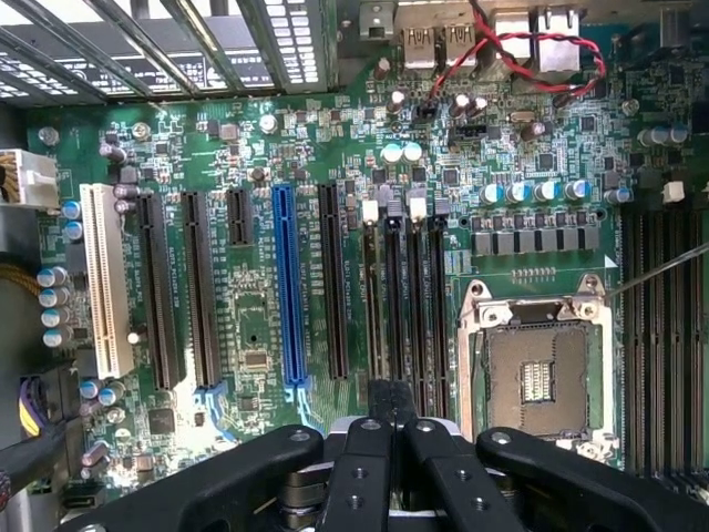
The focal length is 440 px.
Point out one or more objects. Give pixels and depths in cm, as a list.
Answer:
- motherboard (267, 144): 20.3 cm

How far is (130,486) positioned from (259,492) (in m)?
0.160

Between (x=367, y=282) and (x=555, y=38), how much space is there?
0.421ft

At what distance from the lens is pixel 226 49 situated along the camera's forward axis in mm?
203

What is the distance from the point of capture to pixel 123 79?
17.7 centimetres

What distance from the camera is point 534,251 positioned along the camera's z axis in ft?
0.670

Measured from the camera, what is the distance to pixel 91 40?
0.200 m

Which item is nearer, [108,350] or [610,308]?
[108,350]

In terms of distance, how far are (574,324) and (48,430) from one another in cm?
23.0

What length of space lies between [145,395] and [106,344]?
0.033 meters

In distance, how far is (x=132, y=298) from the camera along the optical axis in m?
0.205

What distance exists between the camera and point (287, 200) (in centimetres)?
19.7

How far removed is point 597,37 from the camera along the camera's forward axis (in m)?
0.197

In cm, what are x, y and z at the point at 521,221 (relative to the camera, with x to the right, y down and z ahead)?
(8.0, -2.4, 20.8)

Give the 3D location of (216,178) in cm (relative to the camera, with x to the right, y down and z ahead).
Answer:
(-6.4, -4.3, 20.4)

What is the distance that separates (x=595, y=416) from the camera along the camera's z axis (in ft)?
0.706
